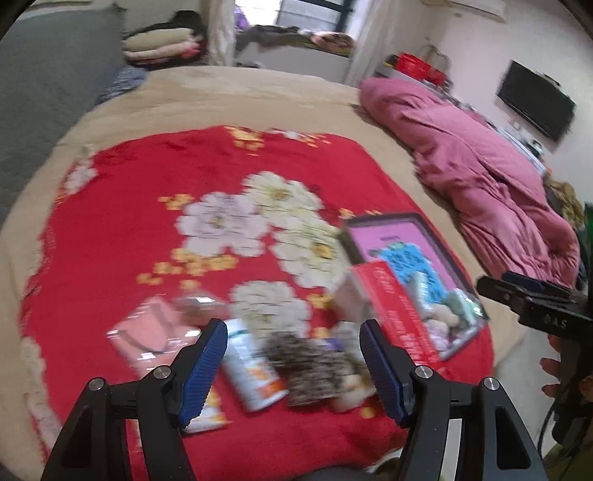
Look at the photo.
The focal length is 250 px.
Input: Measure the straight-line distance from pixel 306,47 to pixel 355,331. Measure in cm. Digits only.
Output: 310.7
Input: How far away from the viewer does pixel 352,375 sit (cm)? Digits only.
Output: 26.0
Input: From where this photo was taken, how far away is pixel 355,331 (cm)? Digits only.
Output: 27.5
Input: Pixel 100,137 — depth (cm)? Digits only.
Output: 53.5
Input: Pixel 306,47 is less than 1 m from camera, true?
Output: no
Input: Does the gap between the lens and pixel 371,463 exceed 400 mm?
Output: no
